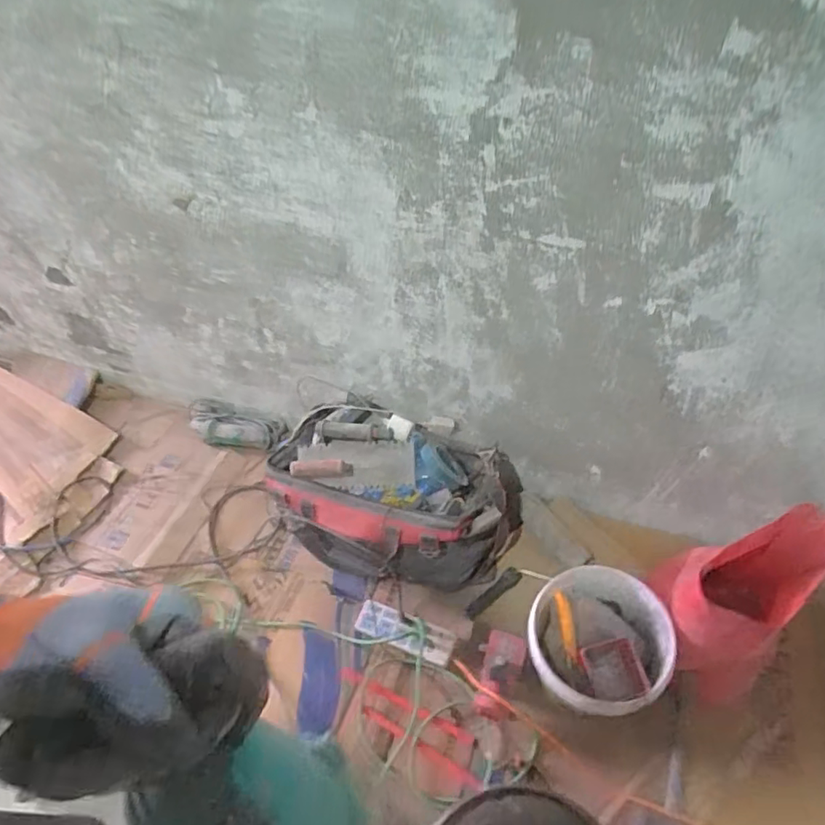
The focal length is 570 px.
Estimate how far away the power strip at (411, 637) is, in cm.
130.8
